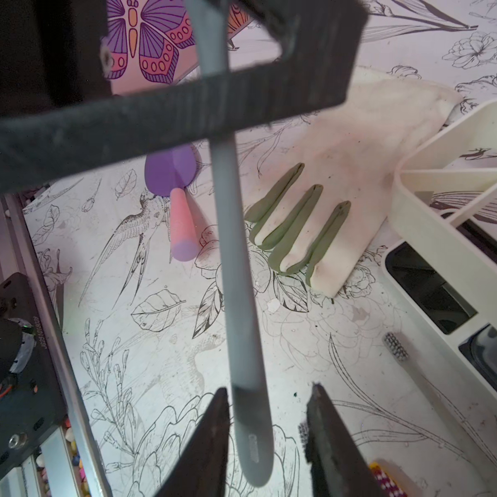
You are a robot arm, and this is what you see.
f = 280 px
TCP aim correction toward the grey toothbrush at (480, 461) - 12.4 centimeters right; 9.2 centimeters down.
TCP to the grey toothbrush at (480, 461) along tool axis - 3.2 centimeters.
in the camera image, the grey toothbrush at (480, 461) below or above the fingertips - Below.
